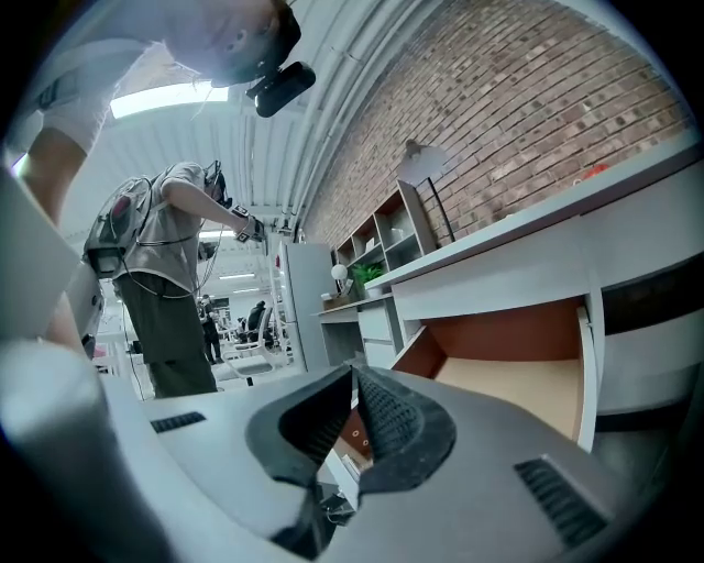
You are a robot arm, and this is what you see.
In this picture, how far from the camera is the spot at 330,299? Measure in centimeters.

109.5

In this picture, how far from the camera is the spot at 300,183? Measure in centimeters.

205.8

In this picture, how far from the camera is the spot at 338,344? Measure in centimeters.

128.3

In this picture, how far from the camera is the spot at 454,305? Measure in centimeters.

23.1

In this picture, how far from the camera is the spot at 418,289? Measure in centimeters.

29.2

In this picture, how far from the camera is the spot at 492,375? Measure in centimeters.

21.4

